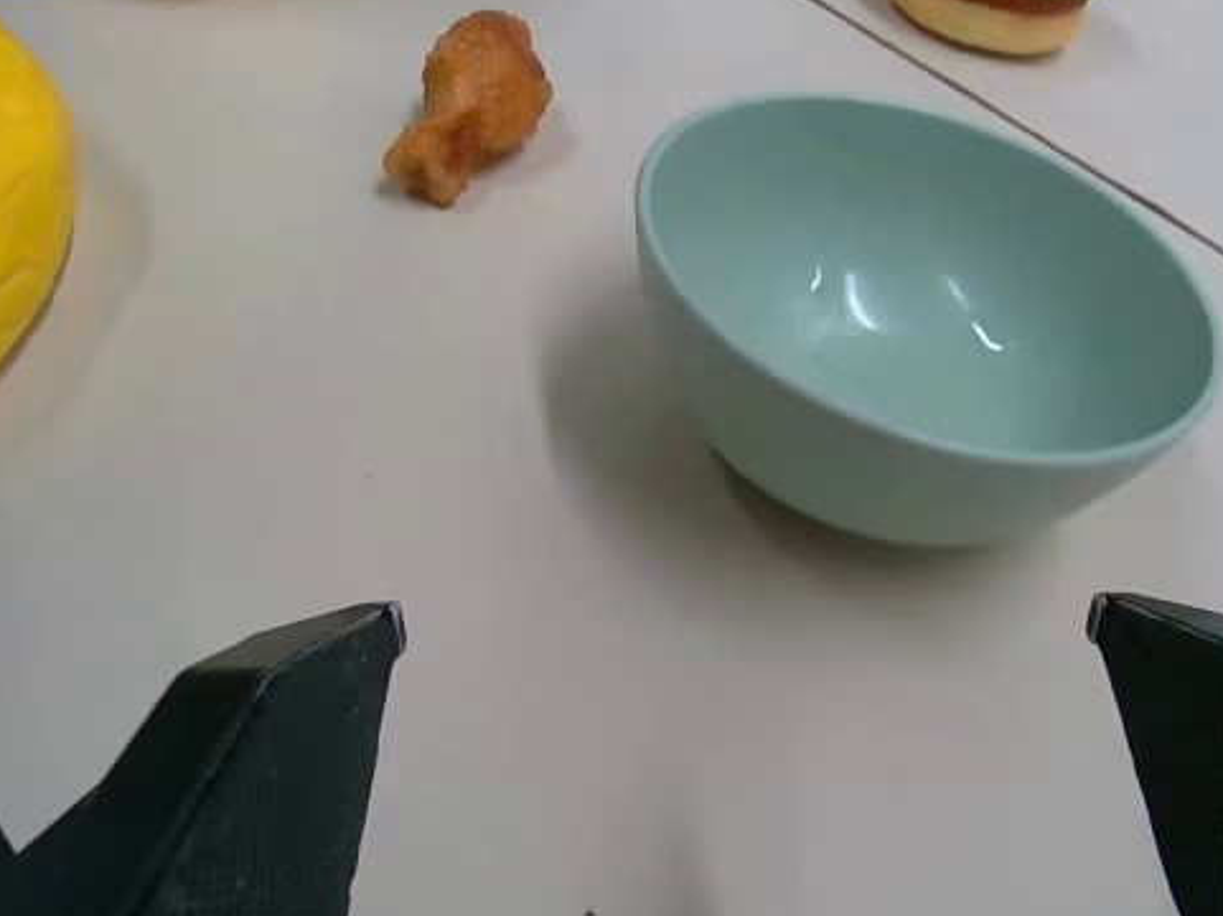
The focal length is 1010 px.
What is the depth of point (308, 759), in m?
0.08
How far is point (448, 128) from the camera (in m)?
0.28
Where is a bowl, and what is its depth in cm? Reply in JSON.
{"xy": [931, 339], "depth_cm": 27.4}
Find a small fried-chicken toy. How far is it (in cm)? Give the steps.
Location: (484, 77)
Edge pixels: (425, 86), (527, 137)
Apparent size = √((527 - 425)² + (137 - 86)²) = 114 px
Real size ≈ 3.2 cm
Depth = focal length · real size / apparent size = 1010 · 3.2 / 114 = 28.4 cm
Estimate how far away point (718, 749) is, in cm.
19.7
